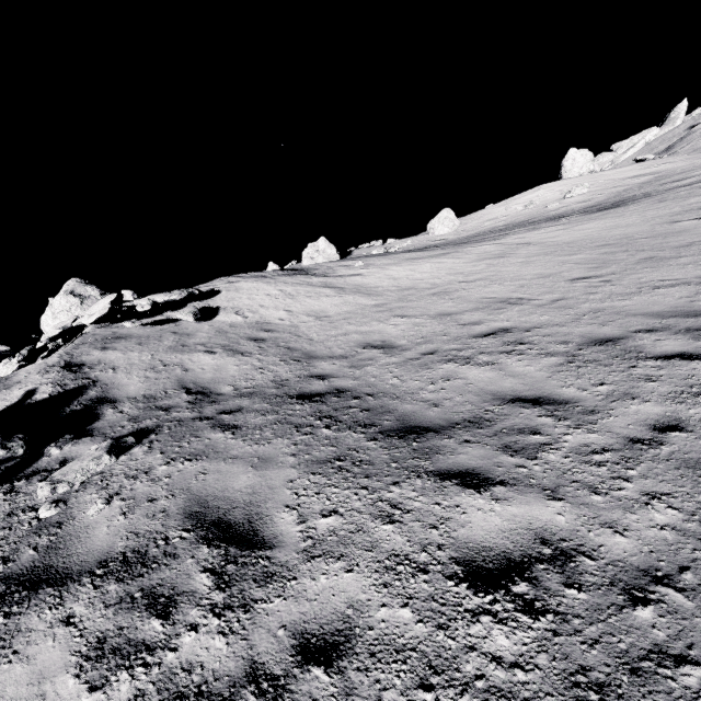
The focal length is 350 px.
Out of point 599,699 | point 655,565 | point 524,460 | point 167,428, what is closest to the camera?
point 599,699

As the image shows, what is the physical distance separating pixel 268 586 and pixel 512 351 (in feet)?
18.7

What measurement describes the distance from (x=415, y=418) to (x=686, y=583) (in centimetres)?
306

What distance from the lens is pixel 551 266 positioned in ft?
40.0

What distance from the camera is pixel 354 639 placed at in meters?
2.42

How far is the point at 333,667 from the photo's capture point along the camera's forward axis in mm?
2291

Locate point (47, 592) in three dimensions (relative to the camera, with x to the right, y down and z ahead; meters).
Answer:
(-2.69, 2.14, 3.11)

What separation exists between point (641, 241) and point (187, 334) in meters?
15.8

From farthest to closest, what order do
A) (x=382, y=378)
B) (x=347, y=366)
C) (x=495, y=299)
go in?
(x=495, y=299) → (x=347, y=366) → (x=382, y=378)

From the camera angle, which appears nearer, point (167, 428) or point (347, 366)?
point (167, 428)

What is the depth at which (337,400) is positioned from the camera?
6.04 metres

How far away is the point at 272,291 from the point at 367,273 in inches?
199

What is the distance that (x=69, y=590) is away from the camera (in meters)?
3.09

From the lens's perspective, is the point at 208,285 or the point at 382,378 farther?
the point at 208,285

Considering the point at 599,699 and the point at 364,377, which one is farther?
the point at 364,377

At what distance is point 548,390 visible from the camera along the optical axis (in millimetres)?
5109

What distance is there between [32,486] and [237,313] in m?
8.93

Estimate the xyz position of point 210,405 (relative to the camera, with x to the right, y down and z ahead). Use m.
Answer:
(-2.55, 1.01, 6.39)

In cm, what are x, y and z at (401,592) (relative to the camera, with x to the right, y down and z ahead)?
(39, 184, 267)

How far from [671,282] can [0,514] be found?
12.8 m

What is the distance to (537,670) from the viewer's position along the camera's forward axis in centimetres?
211

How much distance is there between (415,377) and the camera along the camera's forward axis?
6555 millimetres

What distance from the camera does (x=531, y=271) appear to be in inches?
483
